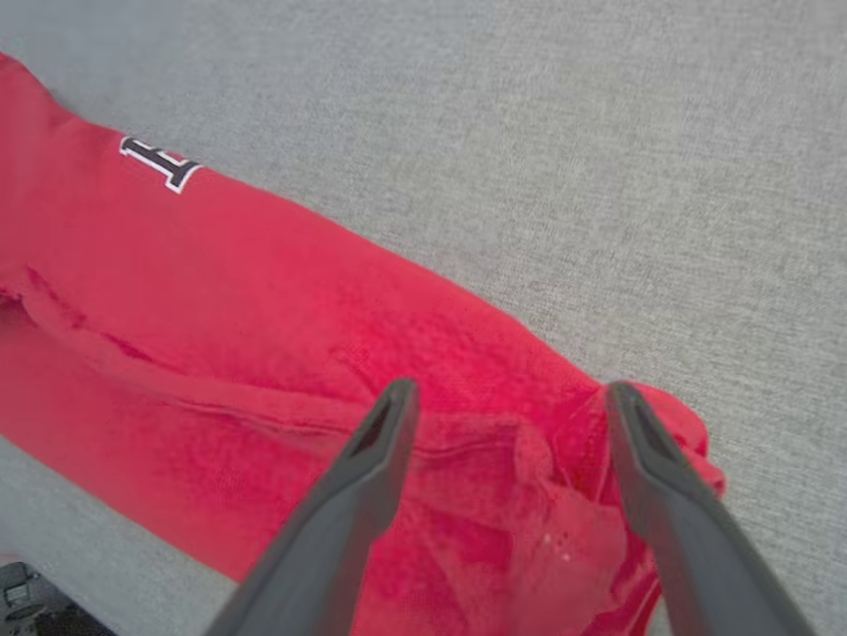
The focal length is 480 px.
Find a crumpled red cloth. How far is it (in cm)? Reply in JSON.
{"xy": [262, 311], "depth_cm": 17.6}
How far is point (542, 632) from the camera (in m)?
0.127
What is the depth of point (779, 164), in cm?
16.7
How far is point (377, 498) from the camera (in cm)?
8.1
